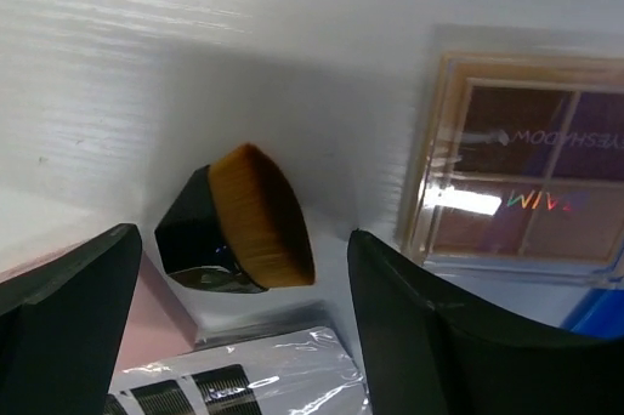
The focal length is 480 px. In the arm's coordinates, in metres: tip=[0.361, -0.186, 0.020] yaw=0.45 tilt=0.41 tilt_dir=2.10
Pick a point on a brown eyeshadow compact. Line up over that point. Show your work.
Brown eyeshadow compact: pixel (533, 174)
Spot straight below the gripper: (240, 237)
Offset right in the picture: about 0.081 m
Offset up in the picture: about 0.026 m
Picture right, in the arm's axes = (cos(yaw), sin(yaw)) = (cos(0.45), sin(0.45)) = (0.900, 0.435)
Picture up, in the arm's axes = (-sin(yaw), cos(yaw)) = (-0.435, 0.900)
Move = offset right * picture right + offset up * picture up = 0.081 * (0.900, 0.435) + 0.026 * (-0.435, 0.900) = (0.062, 0.059) m
Goal = tip + move = (0.361, -0.186) + (0.062, 0.059) = (0.423, -0.127) m
Distance to move = sqrt(0.062^2 + 0.059^2) = 0.086 m
Lined up before the move (within 0.02 m)? 0.086 >= 0.02, so no
